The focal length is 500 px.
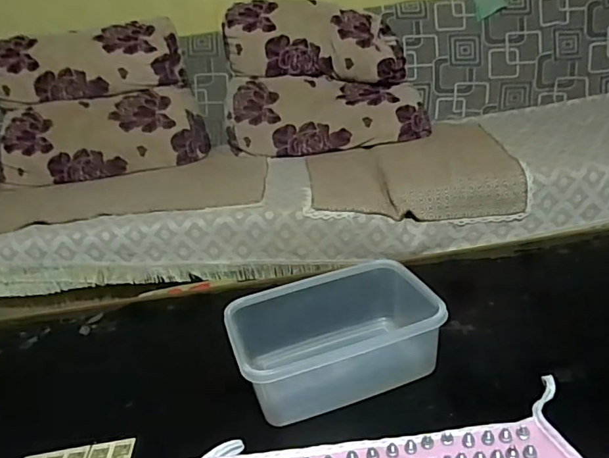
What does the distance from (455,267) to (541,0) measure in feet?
5.512

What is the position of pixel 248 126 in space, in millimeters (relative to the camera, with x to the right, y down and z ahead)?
(-188, -345, 1715)

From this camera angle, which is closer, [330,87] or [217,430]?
[217,430]

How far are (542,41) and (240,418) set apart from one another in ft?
6.550

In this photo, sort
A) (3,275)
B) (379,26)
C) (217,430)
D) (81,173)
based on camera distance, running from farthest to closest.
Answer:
(379,26), (81,173), (3,275), (217,430)

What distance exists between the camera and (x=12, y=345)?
29.98 inches

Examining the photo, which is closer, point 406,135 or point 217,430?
point 217,430

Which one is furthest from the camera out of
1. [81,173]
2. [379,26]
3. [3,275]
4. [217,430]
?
[379,26]

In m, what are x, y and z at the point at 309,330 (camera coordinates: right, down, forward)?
(0.007, 0.139, 0.681)

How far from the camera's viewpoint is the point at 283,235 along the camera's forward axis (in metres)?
1.295

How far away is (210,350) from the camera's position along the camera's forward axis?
0.682m

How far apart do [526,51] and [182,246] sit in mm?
1571

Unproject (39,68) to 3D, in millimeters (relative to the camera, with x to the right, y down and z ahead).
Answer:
(-850, -512, 1648)

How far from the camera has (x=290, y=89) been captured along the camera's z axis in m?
1.738

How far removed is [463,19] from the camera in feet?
6.450

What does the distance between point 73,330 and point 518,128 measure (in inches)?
58.02

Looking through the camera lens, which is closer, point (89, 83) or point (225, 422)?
point (225, 422)

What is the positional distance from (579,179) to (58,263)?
4.552 ft

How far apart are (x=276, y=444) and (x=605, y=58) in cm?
216.1

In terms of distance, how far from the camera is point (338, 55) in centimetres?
174.3

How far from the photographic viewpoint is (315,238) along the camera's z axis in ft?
4.265

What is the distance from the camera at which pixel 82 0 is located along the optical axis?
5.880 feet

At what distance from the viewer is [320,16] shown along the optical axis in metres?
1.739
